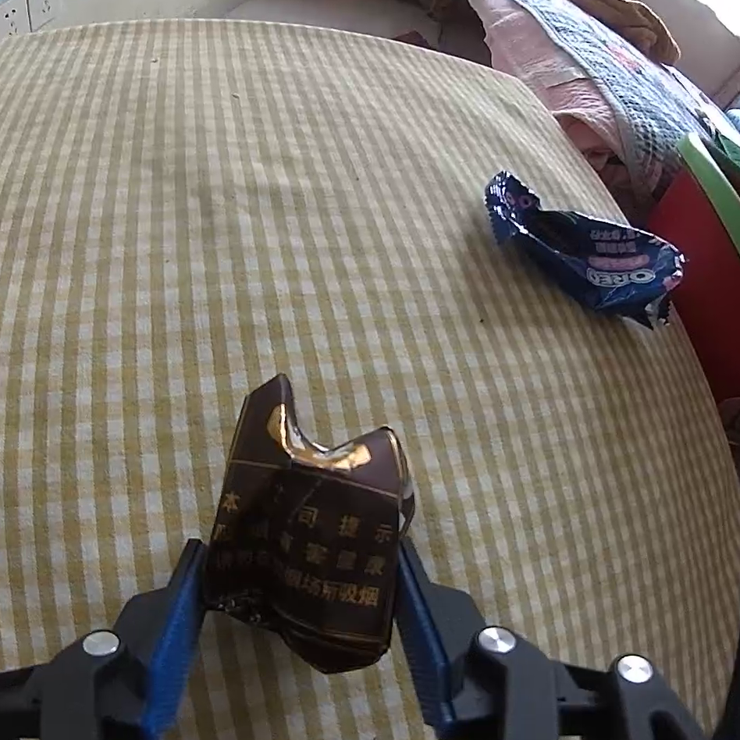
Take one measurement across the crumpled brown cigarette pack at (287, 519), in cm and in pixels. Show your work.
Physical span ≈ 4.1 cm
Opposite edges: (218, 505), (400, 544)
Span in the image = √((400 − 218)² + (544 − 505)²) = 186 px
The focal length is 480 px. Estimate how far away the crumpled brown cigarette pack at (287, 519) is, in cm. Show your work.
Distance from the camera = focal length × physical span ÷ span in the image = 480 × 4.1 ÷ 186 = 10.6 cm
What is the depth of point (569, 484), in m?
0.174
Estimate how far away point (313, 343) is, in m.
0.170
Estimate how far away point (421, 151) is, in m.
0.232
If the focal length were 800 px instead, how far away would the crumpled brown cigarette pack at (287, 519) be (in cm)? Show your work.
Distance from the camera = focal length × physical span ÷ span in the image = 800 × 4.1 ÷ 186 = 17.6 cm
